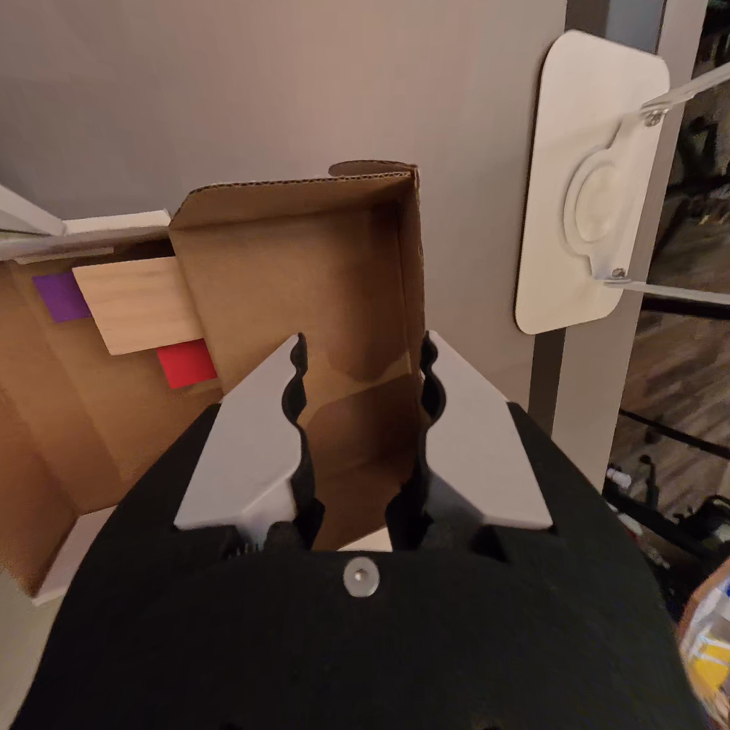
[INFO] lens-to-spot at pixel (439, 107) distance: 20.3cm.
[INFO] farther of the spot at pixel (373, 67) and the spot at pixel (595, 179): The spot at pixel (595, 179).
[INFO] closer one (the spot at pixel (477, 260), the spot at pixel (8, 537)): The spot at pixel (8, 537).
